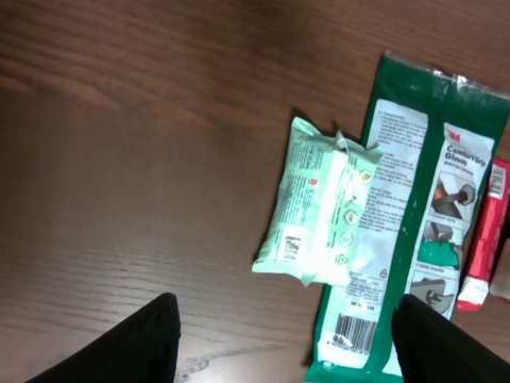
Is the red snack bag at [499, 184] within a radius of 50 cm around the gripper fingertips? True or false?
True
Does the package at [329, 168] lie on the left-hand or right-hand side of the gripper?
The package at [329, 168]? right.
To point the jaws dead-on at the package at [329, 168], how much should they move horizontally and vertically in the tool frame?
Aligning the claw with the package at [329, 168] in gripper coordinates takes 3.6 cm right and 3.3 cm down.
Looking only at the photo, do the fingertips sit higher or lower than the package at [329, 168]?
The fingertips are lower in the photo.
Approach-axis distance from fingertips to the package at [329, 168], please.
Looks like 18.6 cm.
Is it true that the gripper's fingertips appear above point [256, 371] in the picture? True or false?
True.
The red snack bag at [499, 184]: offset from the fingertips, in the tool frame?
It's 21.6 cm right, 7.3 cm down and 24.2 cm forward in the gripper's frame.
